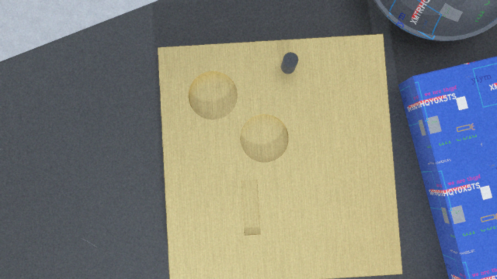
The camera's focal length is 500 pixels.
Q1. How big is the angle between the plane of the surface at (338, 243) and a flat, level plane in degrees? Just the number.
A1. 0

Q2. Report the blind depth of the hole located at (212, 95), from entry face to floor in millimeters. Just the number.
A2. 10

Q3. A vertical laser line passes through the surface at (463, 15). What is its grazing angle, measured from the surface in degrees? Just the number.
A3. 58

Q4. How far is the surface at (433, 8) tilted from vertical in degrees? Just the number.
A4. 90

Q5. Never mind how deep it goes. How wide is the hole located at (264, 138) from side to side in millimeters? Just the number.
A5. 38

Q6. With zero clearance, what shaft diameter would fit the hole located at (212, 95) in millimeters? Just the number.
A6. 39

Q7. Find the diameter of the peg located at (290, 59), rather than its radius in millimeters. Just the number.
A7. 11

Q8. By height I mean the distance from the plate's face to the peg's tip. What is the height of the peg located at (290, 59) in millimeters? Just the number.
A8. 25

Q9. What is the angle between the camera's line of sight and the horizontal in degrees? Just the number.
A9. 86

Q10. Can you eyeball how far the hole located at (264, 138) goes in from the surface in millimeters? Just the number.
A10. 9

